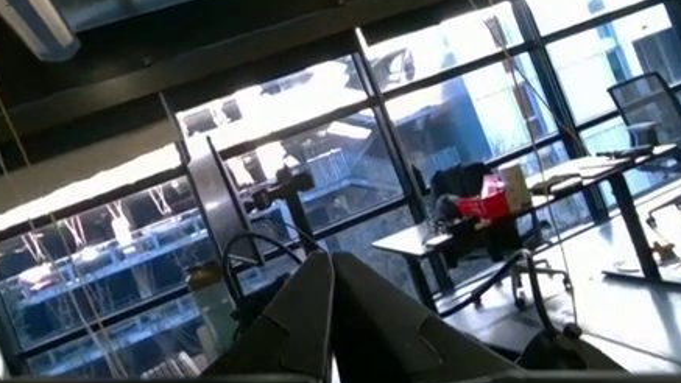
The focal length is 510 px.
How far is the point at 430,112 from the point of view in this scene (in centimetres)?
400.5

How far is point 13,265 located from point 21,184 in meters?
0.530

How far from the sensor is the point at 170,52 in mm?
3280

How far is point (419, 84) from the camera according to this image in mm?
3995

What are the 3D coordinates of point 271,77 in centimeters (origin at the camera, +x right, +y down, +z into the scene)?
(-50.4, -83.4, 363.5)

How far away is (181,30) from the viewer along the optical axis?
10.850ft

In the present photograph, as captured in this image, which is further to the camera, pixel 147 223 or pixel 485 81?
pixel 485 81

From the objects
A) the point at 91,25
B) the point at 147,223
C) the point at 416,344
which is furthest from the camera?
the point at 147,223

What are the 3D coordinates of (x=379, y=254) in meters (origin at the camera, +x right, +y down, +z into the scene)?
(0.276, 0.462, 3.772)

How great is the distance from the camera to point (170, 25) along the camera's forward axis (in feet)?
10.780

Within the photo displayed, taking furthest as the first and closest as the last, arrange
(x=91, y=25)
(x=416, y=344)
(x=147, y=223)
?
1. (x=147, y=223)
2. (x=91, y=25)
3. (x=416, y=344)

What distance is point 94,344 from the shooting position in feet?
10.442

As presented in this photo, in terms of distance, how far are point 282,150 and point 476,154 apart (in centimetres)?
154.2

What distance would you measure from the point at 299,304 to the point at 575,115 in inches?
186.02

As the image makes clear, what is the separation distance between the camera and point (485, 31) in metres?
4.181

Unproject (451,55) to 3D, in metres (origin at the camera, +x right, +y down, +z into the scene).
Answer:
(0.861, -1.078, 4.081)

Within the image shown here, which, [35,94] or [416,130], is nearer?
[35,94]

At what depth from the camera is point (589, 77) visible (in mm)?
4409

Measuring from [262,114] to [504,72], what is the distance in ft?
6.610

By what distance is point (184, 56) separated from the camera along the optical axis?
331.5cm

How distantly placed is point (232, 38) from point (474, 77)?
1.944 metres

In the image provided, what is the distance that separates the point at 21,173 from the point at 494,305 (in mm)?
3367
